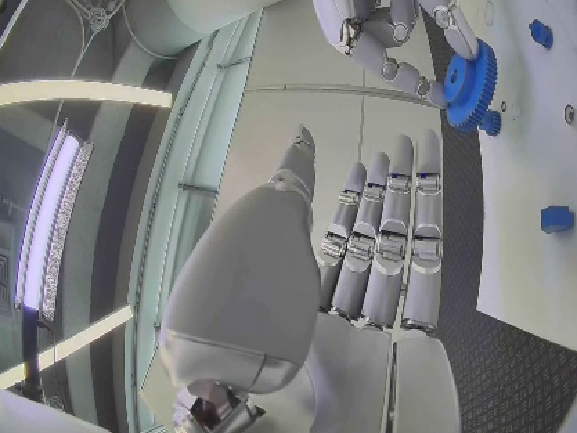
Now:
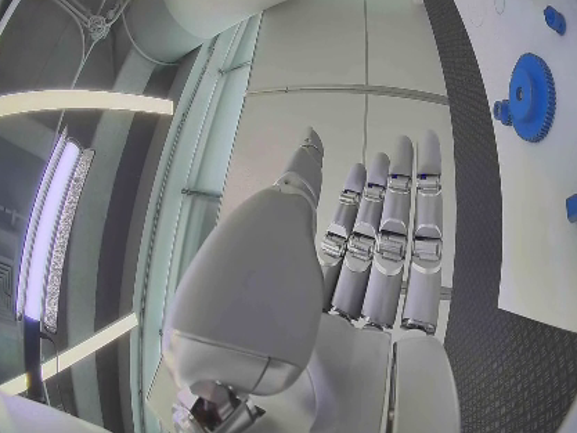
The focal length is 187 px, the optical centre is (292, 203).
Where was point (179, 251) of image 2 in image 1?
[174, 244]
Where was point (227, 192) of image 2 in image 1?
[223, 188]
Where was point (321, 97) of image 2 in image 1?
[318, 96]
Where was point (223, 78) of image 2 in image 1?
[222, 73]
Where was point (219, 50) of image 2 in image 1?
[218, 45]
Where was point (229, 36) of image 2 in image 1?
[228, 32]
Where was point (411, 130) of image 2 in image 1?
[409, 130]
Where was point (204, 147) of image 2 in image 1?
[201, 141]
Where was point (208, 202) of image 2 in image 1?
[204, 197]
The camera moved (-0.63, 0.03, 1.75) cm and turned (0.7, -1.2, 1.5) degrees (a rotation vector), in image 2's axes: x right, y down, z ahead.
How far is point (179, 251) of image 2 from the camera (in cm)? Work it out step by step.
In image 1: (174, 244)
Lens distortion: too large to triangulate
Depth ≈ 190.0 cm
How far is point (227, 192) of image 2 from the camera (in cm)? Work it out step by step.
In image 1: (223, 188)
Lens distortion: small
Corrected for the turn = (223, 188) rotated by (-0.7, 1.2, -1.5) degrees = (227, 192)
Disparity in x = 227 - 227 = 0 px, too small to triangulate
Depth ≈ 120.4 cm
